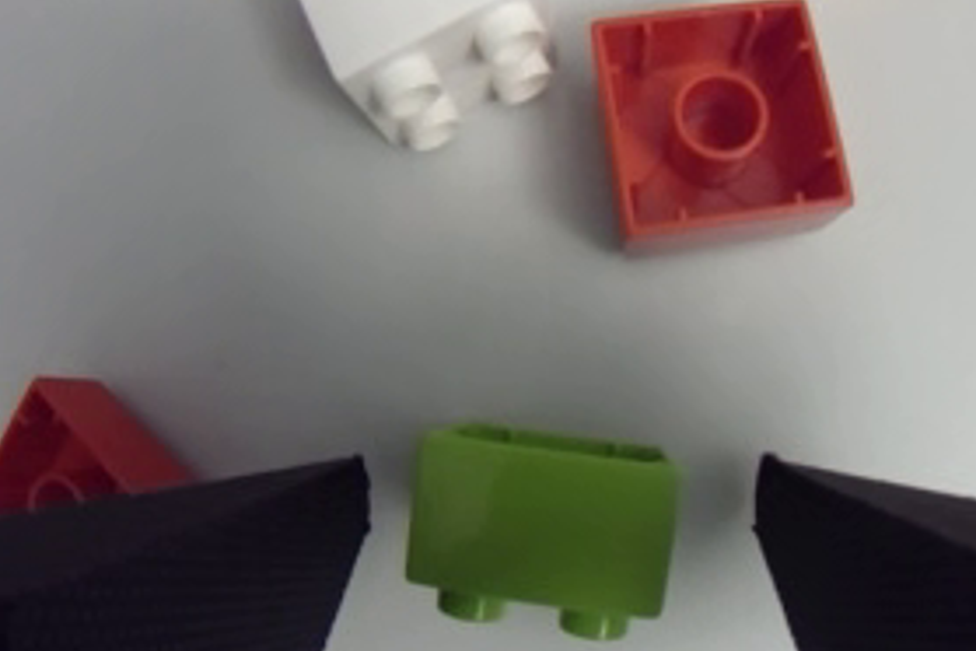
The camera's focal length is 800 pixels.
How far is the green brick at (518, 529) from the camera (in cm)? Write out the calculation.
Physical size ≈ 3.1 cm
Endpoints: (410, 514), (670, 550)
Size in pixels = √((670 - 410)² + (550 - 514)²) = 262 px
Depth = focal length × physical size / size in pixels = 800 × 3.1 / 262 = 9.5 cm
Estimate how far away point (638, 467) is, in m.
0.090
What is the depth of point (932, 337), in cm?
12.1
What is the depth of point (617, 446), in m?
0.116
